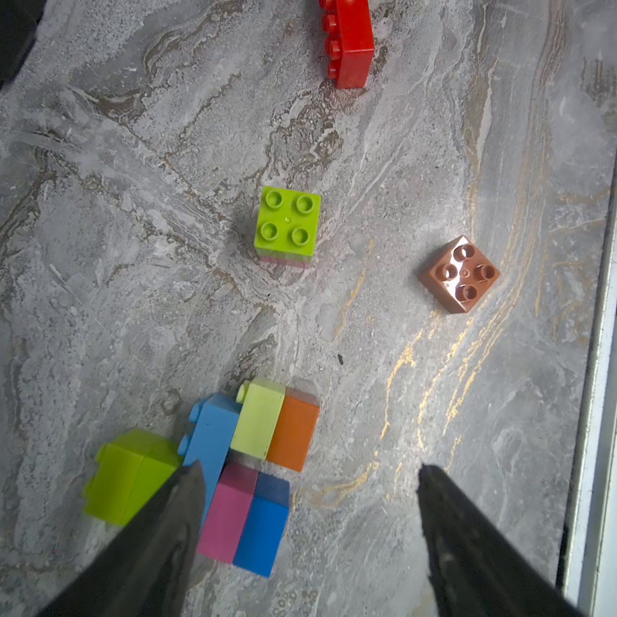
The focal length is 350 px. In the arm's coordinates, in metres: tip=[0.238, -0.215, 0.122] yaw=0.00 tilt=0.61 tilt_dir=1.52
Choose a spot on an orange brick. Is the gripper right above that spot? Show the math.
Orange brick: pixel (299, 410)
Spot straight below the gripper: (304, 421)
Error right in the image ≈ -0.003 m
Error up in the image ≈ 0.005 m
Image right, in the arm's axes = (cos(yaw), sin(yaw)) = (cos(0.00), sin(0.00)) = (1.000, 0.000)
Image up, in the arm's axes = (-sin(yaw), cos(yaw)) = (0.000, 1.000)
Move = error right × image right + error up × image up = -0.003 × (1.000, 0.000) + 0.005 × (0.000, 1.000) = (-0.003, 0.005) m
Target = tip + move = (0.238, -0.215) + (-0.003, 0.005) = (0.235, -0.210) m
Distance to move = √((-0.003)² + 0.005²) = 0.006 m
Lined up (within 0.02 m)? 0.006 < 0.02, so yes
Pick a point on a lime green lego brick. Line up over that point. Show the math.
Lime green lego brick: pixel (261, 393)
Spot straight below the gripper: (304, 421)
Error right in the image ≈ -0.022 m
Error up in the image ≈ 0.013 m
Image right, in the arm's axes = (cos(yaw), sin(yaw)) = (cos(0.00), sin(0.00)) = (1.000, 0.000)
Image up, in the arm's axes = (-sin(yaw), cos(yaw)) = (0.000, 1.000)
Move = error right × image right + error up × image up = -0.022 × (1.000, 0.000) + 0.013 × (0.000, 1.000) = (-0.022, 0.013) m
Target = tip + move = (0.238, -0.215) + (-0.022, 0.013) = (0.216, -0.202) m
Distance to move = √((-0.022)² + 0.013²) = 0.026 m
Lined up before moving (within 0.02 m)? 0.026 ≥ 0.02, so no
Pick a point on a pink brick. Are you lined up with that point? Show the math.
Pink brick: pixel (237, 481)
Spot straight below the gripper: (304, 421)
Error right in the image ≈ -0.034 m
Error up in the image ≈ -0.030 m
Image right, in the arm's axes = (cos(yaw), sin(yaw)) = (cos(0.00), sin(0.00)) = (1.000, 0.000)
Image up, in the arm's axes = (-sin(yaw), cos(yaw)) = (0.000, 1.000)
Move = error right × image right + error up × image up = -0.034 × (1.000, 0.000) + (-0.030) × (0.000, 1.000) = (-0.034, -0.030) m
Target = tip + move = (0.238, -0.215) + (-0.034, -0.030) = (0.204, -0.245) m
Distance to move = √((-0.034)² + (-0.030)²) = 0.045 m
Lined up (within 0.02 m)? 0.045 ≥ 0.02, so no
